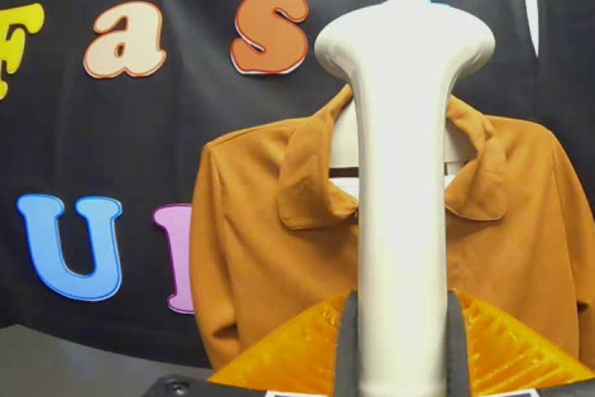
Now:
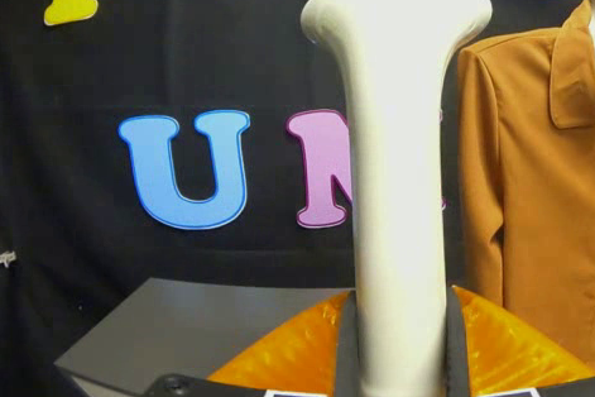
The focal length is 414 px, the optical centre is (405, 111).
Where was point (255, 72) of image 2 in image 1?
[127, 163]
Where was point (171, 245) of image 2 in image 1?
[61, 311]
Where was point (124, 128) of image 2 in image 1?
[21, 202]
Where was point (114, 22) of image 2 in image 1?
[18, 104]
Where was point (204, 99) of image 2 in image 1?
[84, 184]
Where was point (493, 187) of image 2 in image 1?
[224, 281]
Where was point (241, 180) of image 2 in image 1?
[116, 261]
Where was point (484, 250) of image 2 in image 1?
[211, 345]
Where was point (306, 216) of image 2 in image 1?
[174, 301]
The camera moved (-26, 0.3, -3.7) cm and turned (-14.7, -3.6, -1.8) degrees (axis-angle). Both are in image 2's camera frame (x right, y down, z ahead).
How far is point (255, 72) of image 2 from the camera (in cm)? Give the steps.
Same point in image 1: (127, 163)
Lens distortion: too large to triangulate
Estimated depth ≈ 86.8 cm
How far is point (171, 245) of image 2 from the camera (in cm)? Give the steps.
Same point in image 1: (61, 311)
Lens distortion: too large to triangulate
Estimated depth ≈ 81.6 cm
